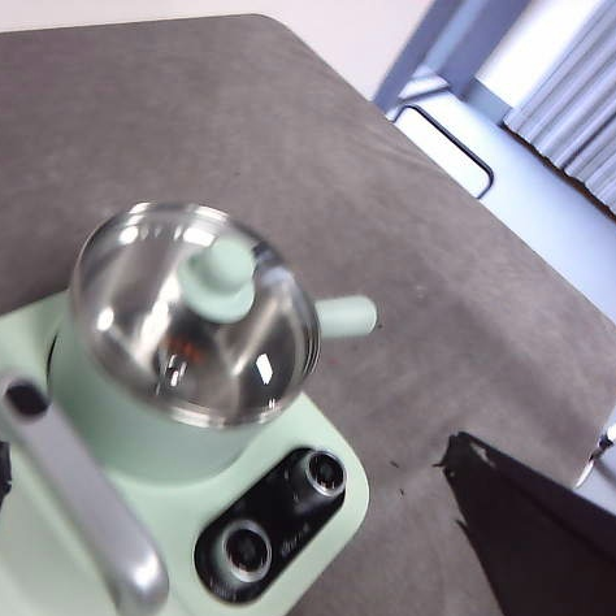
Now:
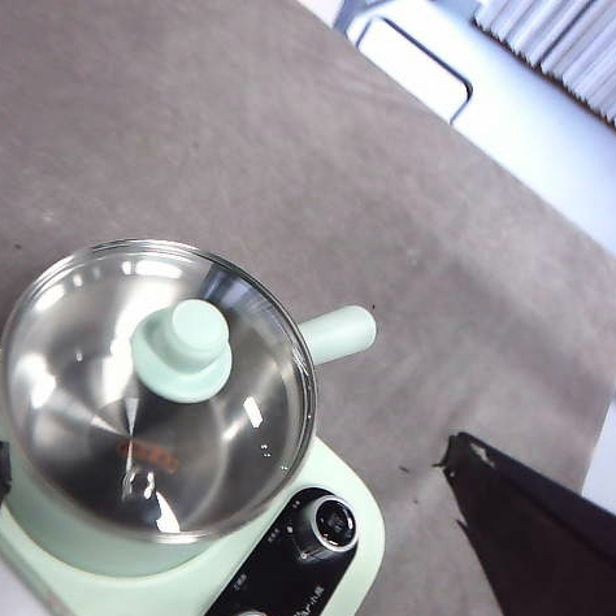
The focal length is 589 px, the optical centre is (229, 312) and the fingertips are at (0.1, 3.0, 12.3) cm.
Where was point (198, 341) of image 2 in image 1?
[231, 269]
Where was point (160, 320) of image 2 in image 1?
[202, 253]
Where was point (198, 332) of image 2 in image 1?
[232, 263]
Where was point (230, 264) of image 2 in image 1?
[261, 236]
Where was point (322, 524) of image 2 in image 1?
[315, 470]
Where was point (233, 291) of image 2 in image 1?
[260, 257]
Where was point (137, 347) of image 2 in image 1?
[180, 276]
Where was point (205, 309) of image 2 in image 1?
[240, 248]
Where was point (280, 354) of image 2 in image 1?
[291, 312]
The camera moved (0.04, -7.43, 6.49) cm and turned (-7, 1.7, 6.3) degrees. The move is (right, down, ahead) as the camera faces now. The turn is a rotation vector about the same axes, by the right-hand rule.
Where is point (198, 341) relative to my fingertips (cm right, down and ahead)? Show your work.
In image 1: (231, 269)
Lens distortion: small
With the camera's turn undone = (231, 269) rotated by (7, -1.7, -6.3) degrees = (205, 197)
Shift in y = 197 − 341 = -144 px
Pixels from centre = 197 − 312 = -115 px
Depth = (focal length × move down − pixels from centre × move ahead) / shift = (589 × (-7.43) − (-115) × 6.49) / (-144) = (-4376.27 − (-746.35)) / (-144) = -3629.92 / (-144) = 25.2 cm
Right of the camera = (x − centre x) × depth / focal length = (198 − 229) × 25.2 / 589 = -1.3 cm
Down from the camera = (y − centre y) × depth / focal length = (341 − 312) × 25.2 / 589 = 1.2 cm
Offset = (right, down, depth) − fingertips = (-1.3, 1.2, 25.2) − (0.1, 3.0, 12.3) = (-1.4, -1.8, 12.9) cm
If I closed now, would that point be between the fingertips? no
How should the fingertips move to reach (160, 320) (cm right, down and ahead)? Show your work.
In image 1: (202, 253)
Lens distortion: small
With the camera's turn undone = (202, 253) rotated by (7, -1.7, -6.3) degrees = (173, 183)
Shift in y = 183 − 320 = -137 px
Pixels from centre = 183 − 312 = -129 px
Depth = (focal length × move down − pixels from centre × move ahead) / shift = (589 × (-7.43) − (-129) × 6.49) / (-137) = (-4376.27 − (-837.21)) / (-137) = -3539.06 / (-137) = 25.8 cm
Right of the camera = (x − centre x) × depth / focal length = (160 − 229) × 25.8 / 589 = -3.0 cm
Down from the camera = (y − centre y) × depth / focal length = (320 − 312) × 25.8 / 589 = 0.4 cm
Offset = (right, down, depth) − fingertips = (-3.0, 0.4, 25.8) − (0.1, 3.0, 12.3) = (-3.1, -2.6, 13.5) cm
If I closed now, would that point be between the fingertips? no
